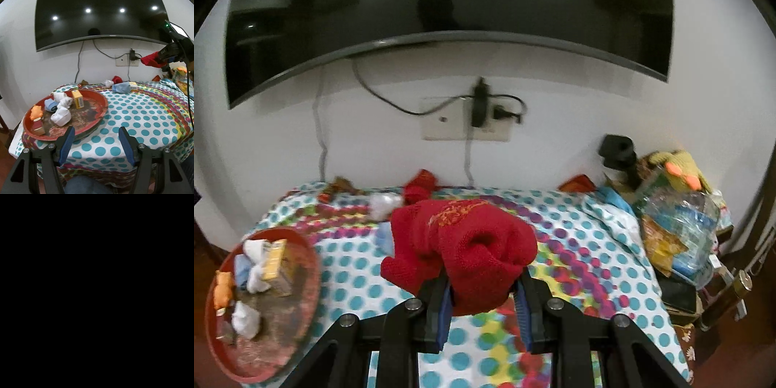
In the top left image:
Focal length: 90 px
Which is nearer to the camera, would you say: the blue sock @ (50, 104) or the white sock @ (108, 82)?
the blue sock
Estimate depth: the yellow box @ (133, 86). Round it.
47 cm
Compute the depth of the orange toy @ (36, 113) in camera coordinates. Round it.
28 cm
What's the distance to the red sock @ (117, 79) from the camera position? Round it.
55 cm
